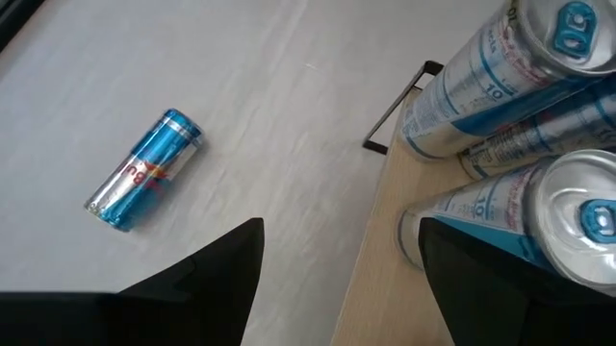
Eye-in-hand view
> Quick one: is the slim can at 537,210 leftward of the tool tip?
No
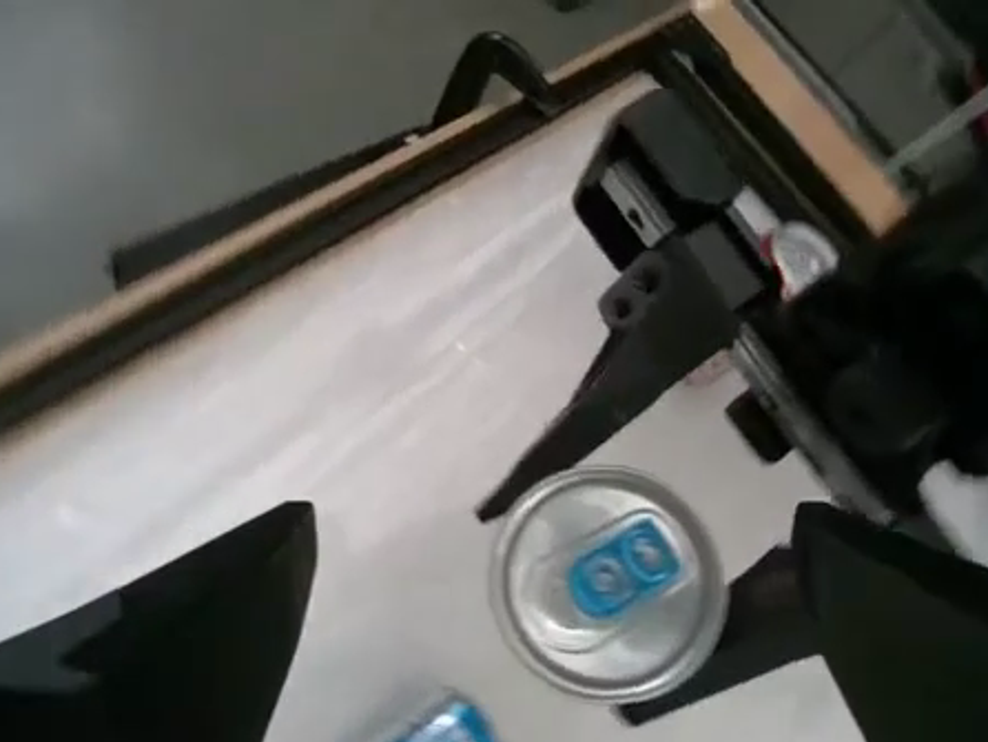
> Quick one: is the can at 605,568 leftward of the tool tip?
No
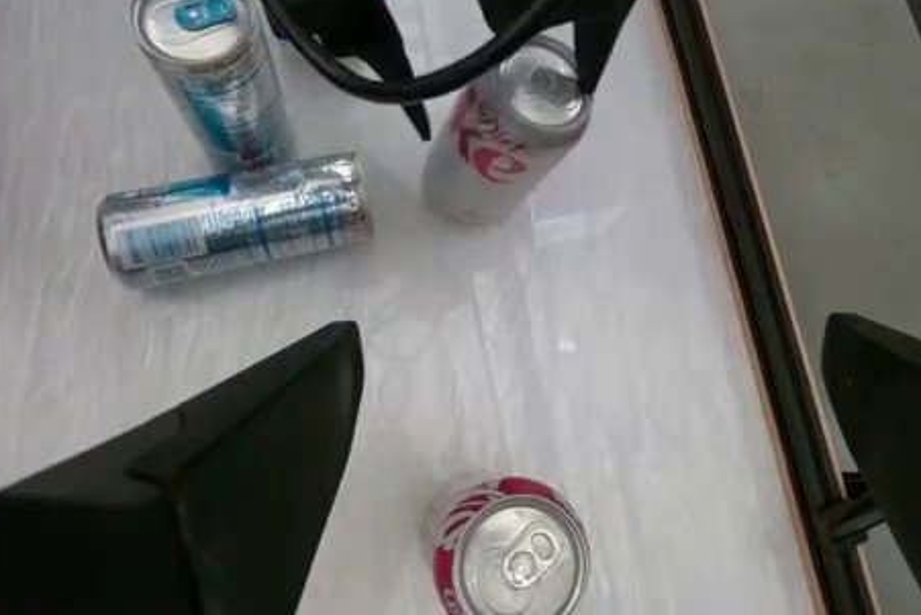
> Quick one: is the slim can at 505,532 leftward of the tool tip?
Yes
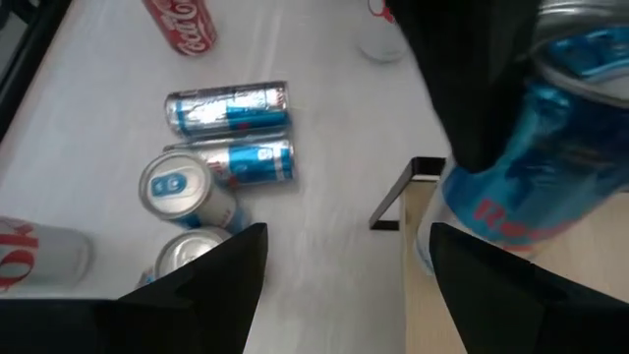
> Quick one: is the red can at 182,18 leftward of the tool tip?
Yes
